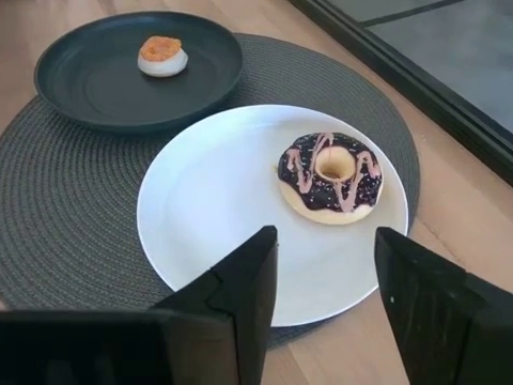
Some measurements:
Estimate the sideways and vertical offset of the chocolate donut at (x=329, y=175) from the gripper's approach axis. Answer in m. The sideways and vertical offset from the gripper's axis to the chocolate donut at (x=329, y=175) is 0.018 m to the right and 0.026 m down.
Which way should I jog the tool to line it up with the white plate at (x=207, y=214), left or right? To line up with the white plate at (x=207, y=214), the gripper must shift left.
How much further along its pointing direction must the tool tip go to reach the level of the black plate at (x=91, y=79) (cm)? Projected onto the approach axis, the distance from the fingertips to the black plate at (x=91, y=79) comes to 25.8 cm.
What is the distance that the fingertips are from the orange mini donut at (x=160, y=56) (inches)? The distance separating the orange mini donut at (x=160, y=56) from the fingertips is 12.2 in.
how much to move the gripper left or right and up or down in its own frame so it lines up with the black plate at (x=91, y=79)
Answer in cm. The sideways and vertical offset from the gripper's axis to the black plate at (x=91, y=79) is 20.7 cm to the left and 4.1 cm up.
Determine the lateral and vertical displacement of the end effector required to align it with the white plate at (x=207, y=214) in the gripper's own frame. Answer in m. The alignment correction needed for the white plate at (x=207, y=214) in the gripper's frame is 0.073 m to the left and 0.049 m down.
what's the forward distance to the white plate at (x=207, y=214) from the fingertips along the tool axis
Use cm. The approach-axis offset between the TCP and the white plate at (x=207, y=214) is 13.9 cm.
